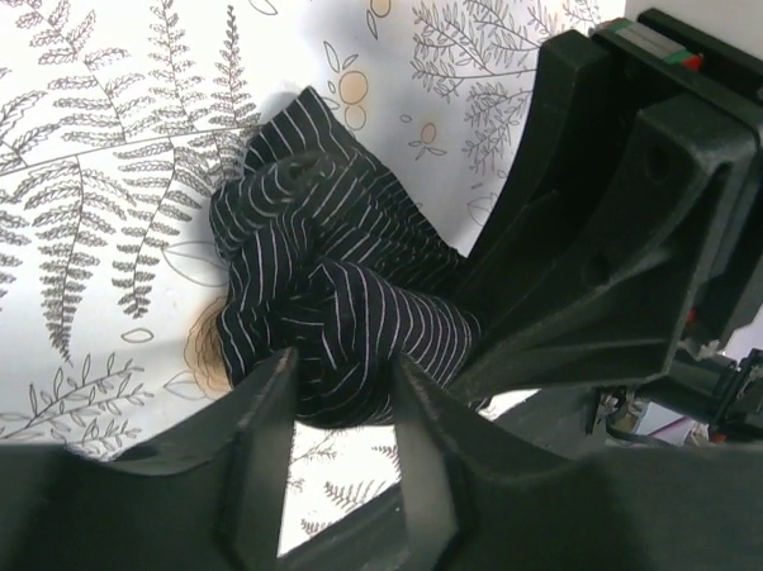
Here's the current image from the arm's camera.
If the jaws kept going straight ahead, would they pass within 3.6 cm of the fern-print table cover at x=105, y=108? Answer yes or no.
No.
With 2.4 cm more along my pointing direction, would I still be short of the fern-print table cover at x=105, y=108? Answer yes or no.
Yes.
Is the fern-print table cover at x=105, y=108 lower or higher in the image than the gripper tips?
Higher.
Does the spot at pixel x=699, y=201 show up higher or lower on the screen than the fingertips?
Higher.
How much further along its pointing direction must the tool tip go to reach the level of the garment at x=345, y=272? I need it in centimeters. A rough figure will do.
2 cm.
